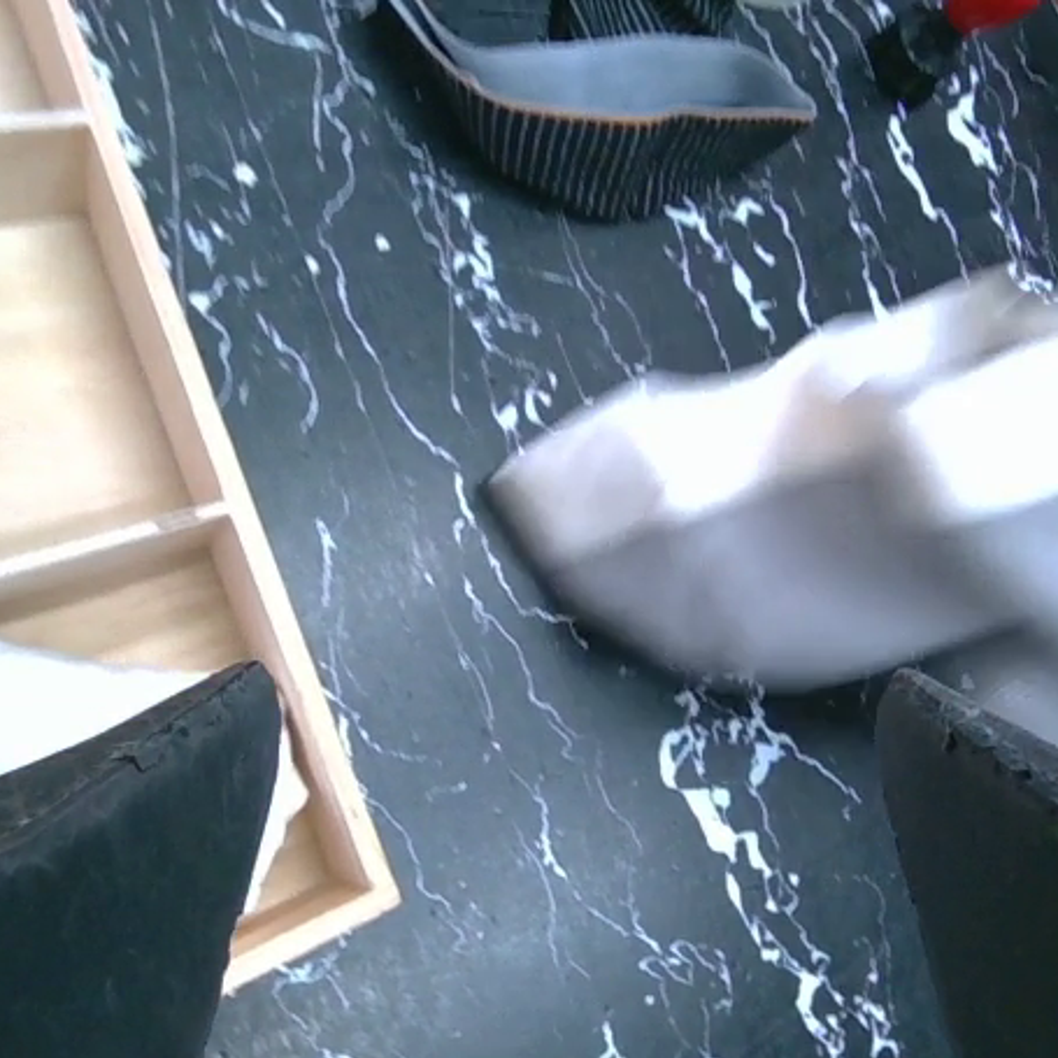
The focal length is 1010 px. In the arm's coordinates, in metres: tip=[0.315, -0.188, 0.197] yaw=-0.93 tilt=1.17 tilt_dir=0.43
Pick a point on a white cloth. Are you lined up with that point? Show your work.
White cloth: pixel (831, 512)
Spot straight below the gripper: (352, 743)
Offset right in the picture ≈ 0.122 m
Offset up in the picture ≈ 0.068 m
Picture right, in the arm's axes = (cos(yaw), sin(yaw)) = (cos(-0.93), sin(-0.93)) = (0.598, -0.802)
Picture up, in the arm's axes = (-sin(yaw), cos(yaw)) = (0.802, 0.598)
Move = offset right × picture right + offset up × picture up = 0.122 × (0.598, -0.802) + 0.068 × (0.802, 0.598) = (0.127, -0.057) m
Target = tip + move = (0.315, -0.188) + (0.127, -0.057) = (0.442, -0.245) m
Distance to move = √(0.127² + (-0.057)²) = 0.139 m
Lined up (within 0.02 m)? 0.139 ≥ 0.02, so no
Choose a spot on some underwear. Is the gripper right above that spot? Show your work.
Underwear: pixel (619, 115)
Spot straight below the gripper: (352, 743)
Offset right in the picture ≈ 0.084 m
Offset up in the picture ≈ 0.228 m
Picture right, in the arm's axes = (cos(yaw), sin(yaw)) = (cos(-0.93), sin(-0.93)) = (0.598, -0.802)
Picture up, in the arm's axes = (-sin(yaw), cos(yaw)) = (0.802, 0.598)
Move = offset right × picture right + offset up × picture up = 0.084 × (0.598, -0.802) + 0.228 × (0.802, 0.598) = (0.233, 0.069) m
Target = tip + move = (0.315, -0.188) + (0.233, 0.069) = (0.548, -0.119) m
Distance to move = √(0.233² + 0.069²) = 0.243 m
Lined up (within 0.02 m)? 0.243 ≥ 0.02, so no
